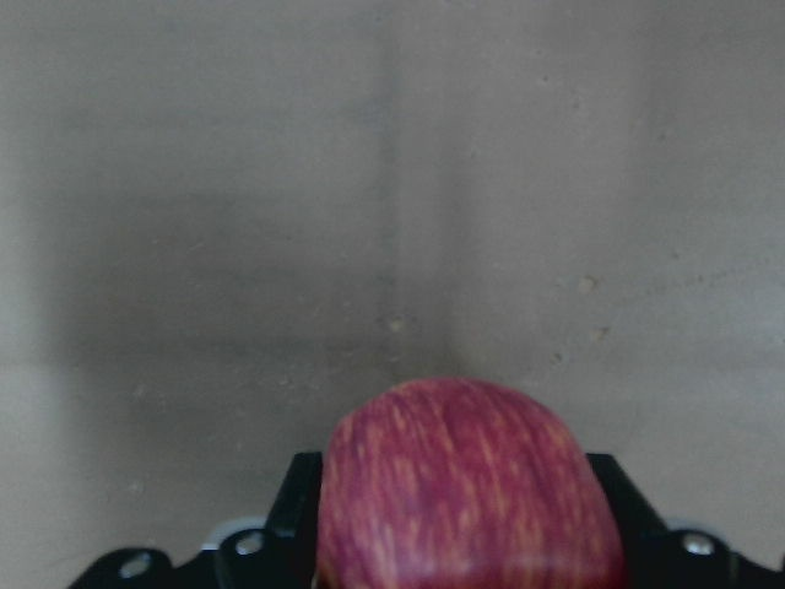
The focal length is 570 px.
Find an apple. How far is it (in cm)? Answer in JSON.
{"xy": [459, 485], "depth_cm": 10.5}
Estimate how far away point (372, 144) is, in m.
0.139
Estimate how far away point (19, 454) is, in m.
0.163
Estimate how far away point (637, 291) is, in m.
0.149
